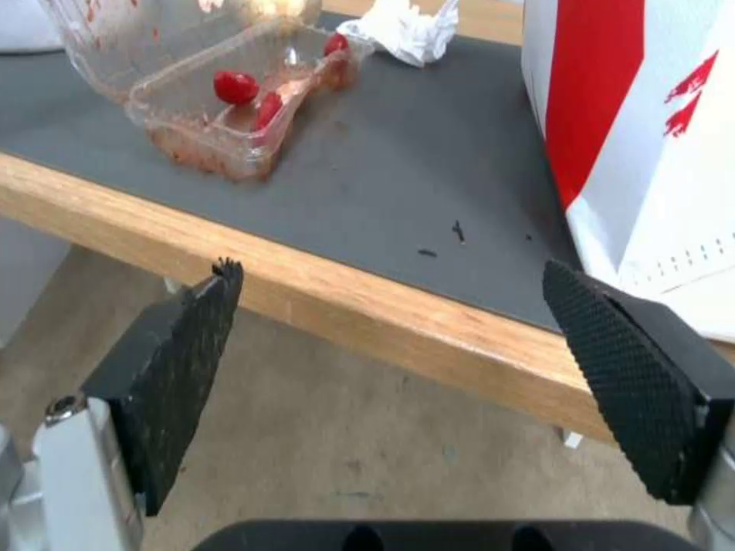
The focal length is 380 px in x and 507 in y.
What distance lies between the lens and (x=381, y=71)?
385 millimetres

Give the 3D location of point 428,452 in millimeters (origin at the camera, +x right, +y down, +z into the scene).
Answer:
(161, 357, 1007)

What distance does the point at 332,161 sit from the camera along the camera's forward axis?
270 millimetres

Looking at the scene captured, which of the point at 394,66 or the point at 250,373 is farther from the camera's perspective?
the point at 250,373

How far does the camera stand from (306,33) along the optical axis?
38.5 cm

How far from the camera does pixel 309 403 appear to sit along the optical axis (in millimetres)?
1067

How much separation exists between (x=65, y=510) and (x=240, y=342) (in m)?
1.175

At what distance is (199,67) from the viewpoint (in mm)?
283

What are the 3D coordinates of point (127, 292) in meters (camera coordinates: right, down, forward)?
(-0.793, 0.043, 1.233)

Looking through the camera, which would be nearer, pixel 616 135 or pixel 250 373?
pixel 616 135

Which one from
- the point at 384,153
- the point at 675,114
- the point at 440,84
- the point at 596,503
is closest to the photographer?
the point at 675,114

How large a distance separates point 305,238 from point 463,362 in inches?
3.99

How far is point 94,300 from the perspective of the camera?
1.211 meters

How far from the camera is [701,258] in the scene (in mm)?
163

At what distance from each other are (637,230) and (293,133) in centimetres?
22.7

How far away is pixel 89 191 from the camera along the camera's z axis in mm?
233

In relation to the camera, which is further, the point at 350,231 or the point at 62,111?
the point at 62,111

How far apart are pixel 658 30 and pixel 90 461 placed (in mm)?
207

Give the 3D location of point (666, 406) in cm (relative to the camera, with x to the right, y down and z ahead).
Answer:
(6.2, 2.0, 7.8)

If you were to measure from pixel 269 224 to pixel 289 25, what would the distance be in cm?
23.8

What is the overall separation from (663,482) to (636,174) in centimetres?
12.1

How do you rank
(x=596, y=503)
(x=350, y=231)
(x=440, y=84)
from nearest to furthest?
(x=350, y=231)
(x=440, y=84)
(x=596, y=503)

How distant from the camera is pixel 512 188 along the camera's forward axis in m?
0.264
